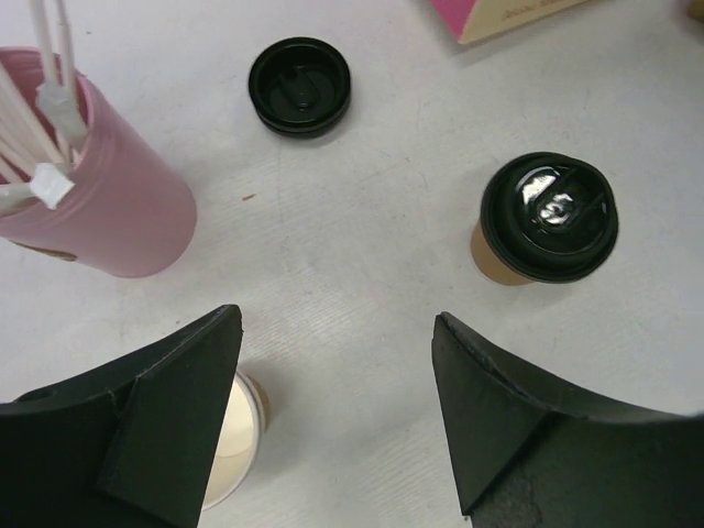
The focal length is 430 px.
If someone pokes the right side of the takeout coffee from the camera's perspective, does it slide farther or closer with respect to the lidless brown cup?
Closer
Pushed sideways the short way to the frame's border, which border does the lidless brown cup hit, left or right?
Left
A horizontal line sweeps up the photo from the bottom edge. Which of the lidless brown cup or the takeout coffee does it touch first?
The lidless brown cup
Which side of the frame should the arm head for if it wants to avoid the takeout coffee: right or left?
Left
